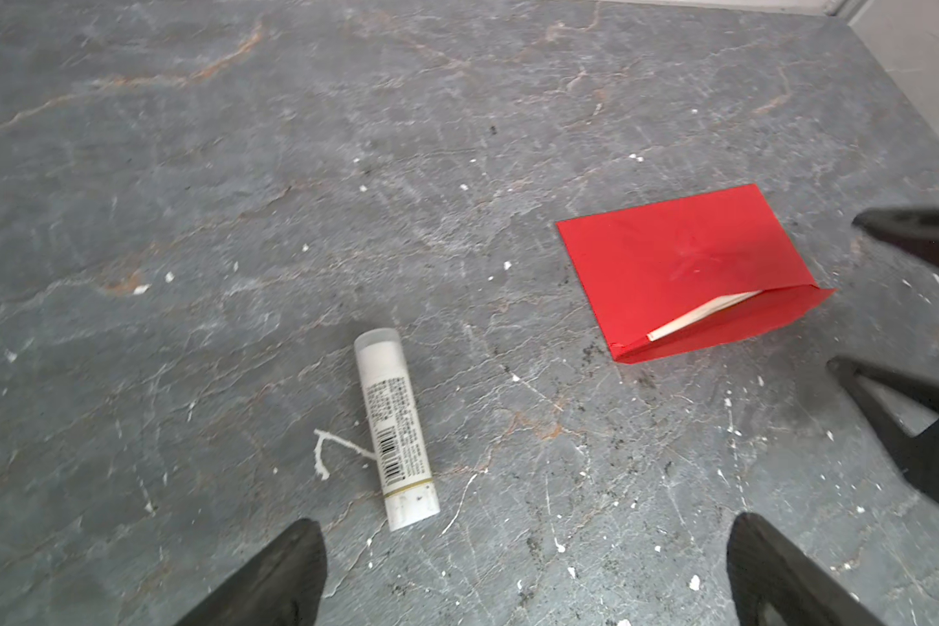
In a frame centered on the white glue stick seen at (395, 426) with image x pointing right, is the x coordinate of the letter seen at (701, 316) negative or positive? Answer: Positive.
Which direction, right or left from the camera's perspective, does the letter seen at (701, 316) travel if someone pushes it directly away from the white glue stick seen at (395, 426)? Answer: Right.
